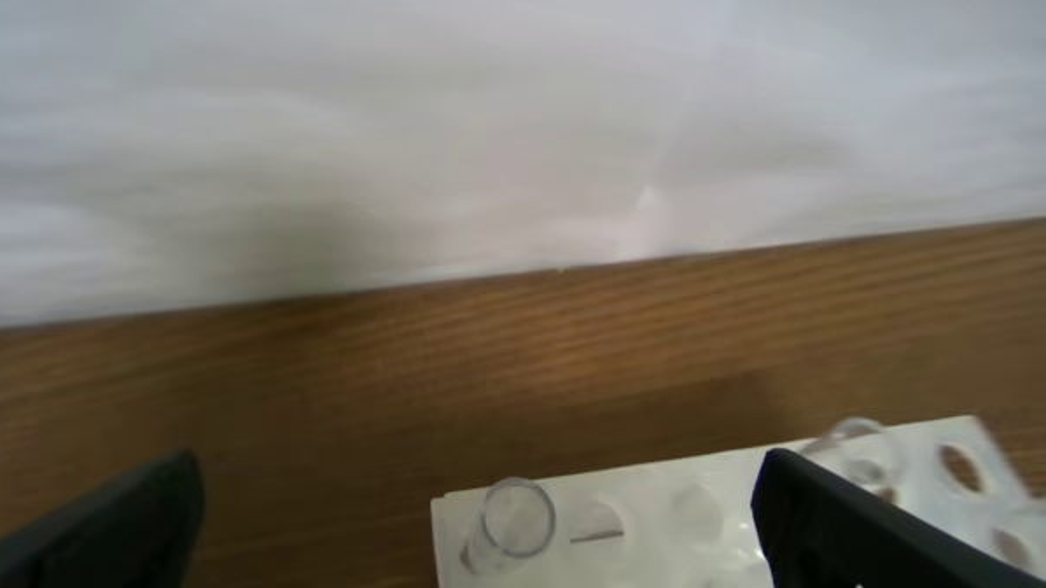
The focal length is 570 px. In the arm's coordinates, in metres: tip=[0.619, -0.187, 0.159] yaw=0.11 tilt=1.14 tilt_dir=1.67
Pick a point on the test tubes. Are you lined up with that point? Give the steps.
Test tubes: at (520, 517)
Where the gripper would land, going straight down: (466, 575)
Gap right in the image ≈ 0.015 m
Gap up in the image ≈ 0.014 m
Image right, in the arm's axes = (cos(yaw), sin(yaw)) = (cos(0.11), sin(0.11)) = (0.994, 0.110)
Image up, in the arm's axes = (-sin(yaw), cos(yaw)) = (-0.110, 0.994)
Move = gap right × image right + gap up × image up = 0.015 × (0.994, 0.110) + 0.014 × (-0.110, 0.994) = (0.013, 0.016) m
New position = tip + move = (0.619, -0.187) + (0.013, 0.016) = (0.632, -0.171) m
Distance to move = √(0.013² + 0.016²) = 0.021 m
Lined up (within 0.02 m)? 0.021 ≥ 0.02, so no
